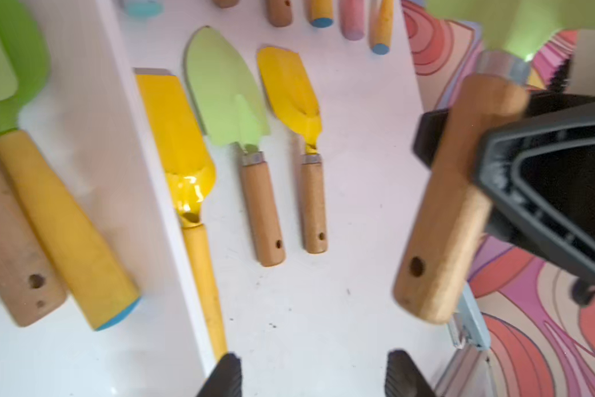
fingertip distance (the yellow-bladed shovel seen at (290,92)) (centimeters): 28
